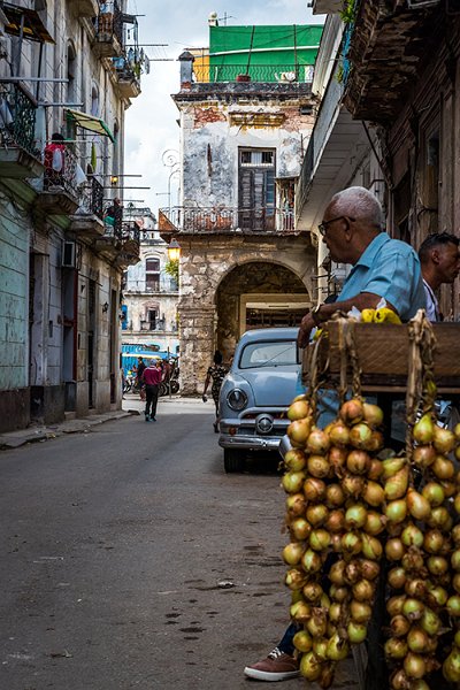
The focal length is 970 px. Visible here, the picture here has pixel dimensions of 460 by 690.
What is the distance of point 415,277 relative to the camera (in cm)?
329

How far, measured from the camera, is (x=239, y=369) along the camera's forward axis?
37.8 ft

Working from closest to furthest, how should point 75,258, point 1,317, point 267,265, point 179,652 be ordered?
point 179,652 < point 1,317 < point 75,258 < point 267,265

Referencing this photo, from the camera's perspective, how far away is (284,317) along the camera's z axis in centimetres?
4009

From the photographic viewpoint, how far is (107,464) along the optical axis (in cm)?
1212

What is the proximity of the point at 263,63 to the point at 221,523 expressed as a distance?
34.9 meters

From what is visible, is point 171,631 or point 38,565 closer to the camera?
point 171,631

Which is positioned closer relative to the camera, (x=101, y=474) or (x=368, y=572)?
(x=368, y=572)

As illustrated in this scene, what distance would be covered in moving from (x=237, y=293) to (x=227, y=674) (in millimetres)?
33933

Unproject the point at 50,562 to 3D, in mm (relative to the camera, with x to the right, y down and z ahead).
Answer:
(-1106, 1339, 5957)

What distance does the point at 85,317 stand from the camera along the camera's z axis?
25141 mm

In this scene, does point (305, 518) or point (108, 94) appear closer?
point (305, 518)

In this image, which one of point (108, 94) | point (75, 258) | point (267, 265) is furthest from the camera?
point (267, 265)

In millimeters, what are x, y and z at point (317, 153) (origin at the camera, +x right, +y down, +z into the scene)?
(1629, -3546, 17953)

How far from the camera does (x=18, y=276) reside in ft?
61.3

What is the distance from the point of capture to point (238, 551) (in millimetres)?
6379

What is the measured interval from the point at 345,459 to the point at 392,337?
1.19ft

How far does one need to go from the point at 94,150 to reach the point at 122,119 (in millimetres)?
6775

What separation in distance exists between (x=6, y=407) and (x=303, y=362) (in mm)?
14518

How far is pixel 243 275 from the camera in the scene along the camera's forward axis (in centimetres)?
3753

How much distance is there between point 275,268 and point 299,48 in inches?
374

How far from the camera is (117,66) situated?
28859mm

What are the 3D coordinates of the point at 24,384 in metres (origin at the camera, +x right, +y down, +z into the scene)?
(-4.05, 0.78, 19.14)
